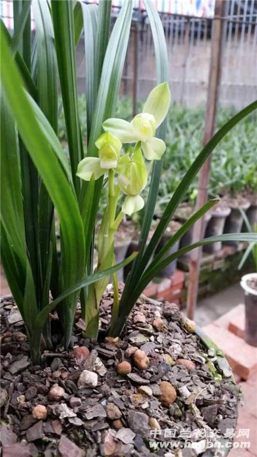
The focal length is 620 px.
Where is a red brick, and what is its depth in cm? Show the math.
Pixel: (237, 321)
Opposite edges: (237, 335), (238, 304)
Span in pixels = sqrt((238 - 237)^2 + (335 - 304)^2) = 31 px
Actual span: about 7.3 cm
Distance = focal length * actual span / span in pixels = 620 * 7.3 / 31 = 146.0 cm
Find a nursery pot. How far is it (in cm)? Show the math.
Pixel: (171, 251)
Opposite edges: (166, 276), (172, 221)
Span in pixels = sqrt((172 - 166)^2 + (276 - 221)^2) = 55 px
Actual span: about 15.6 cm
Distance = focal length * actual span / span in pixels = 620 * 15.6 / 55 = 175.9 cm
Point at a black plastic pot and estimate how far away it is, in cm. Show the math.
Pixel: (216, 226)
Opposite edges: (209, 253), (222, 201)
Span in pixels = sqrt((222 - 209)^2 + (253 - 201)^2) = 54 px
Actual span: about 16.0 cm
Distance = focal length * actual span / span in pixels = 620 * 16.0 / 54 = 183.7 cm
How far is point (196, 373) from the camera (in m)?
0.794
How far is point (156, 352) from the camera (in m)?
0.804
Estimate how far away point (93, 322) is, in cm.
79.3
